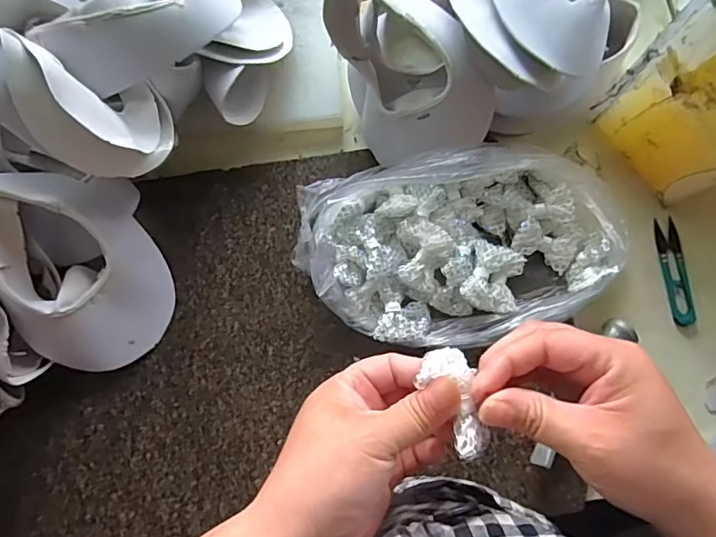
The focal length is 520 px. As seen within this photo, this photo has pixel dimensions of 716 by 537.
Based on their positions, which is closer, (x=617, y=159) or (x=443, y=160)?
(x=443, y=160)

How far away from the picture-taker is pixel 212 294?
471 millimetres

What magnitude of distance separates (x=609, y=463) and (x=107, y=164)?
39.8 cm

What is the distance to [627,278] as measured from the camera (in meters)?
0.485

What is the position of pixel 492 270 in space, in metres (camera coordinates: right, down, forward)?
(0.118, 0.001, 0.452)

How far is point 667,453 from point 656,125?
12.50 inches

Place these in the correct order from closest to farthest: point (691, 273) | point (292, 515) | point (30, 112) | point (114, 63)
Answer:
1. point (292, 515)
2. point (30, 112)
3. point (114, 63)
4. point (691, 273)

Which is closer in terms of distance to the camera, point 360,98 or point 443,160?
point 443,160

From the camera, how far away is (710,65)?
1.294 feet

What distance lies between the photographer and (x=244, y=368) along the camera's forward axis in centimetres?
45.4

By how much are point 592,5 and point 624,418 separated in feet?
1.116

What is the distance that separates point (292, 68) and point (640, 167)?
1.147ft

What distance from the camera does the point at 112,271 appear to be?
431 mm

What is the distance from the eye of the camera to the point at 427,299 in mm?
450

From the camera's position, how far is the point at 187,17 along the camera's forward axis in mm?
419

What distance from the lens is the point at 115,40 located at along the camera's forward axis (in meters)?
0.409

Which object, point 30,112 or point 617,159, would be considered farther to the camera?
point 617,159

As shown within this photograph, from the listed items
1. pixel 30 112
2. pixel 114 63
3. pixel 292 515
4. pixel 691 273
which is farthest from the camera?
pixel 691 273

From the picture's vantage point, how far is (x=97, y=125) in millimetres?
380

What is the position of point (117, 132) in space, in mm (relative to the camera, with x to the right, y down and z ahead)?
(-183, -103, 393)

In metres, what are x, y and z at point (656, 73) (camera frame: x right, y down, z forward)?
(0.238, -0.155, 0.411)

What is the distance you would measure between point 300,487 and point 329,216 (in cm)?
25.0

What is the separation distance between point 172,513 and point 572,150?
49.4 cm
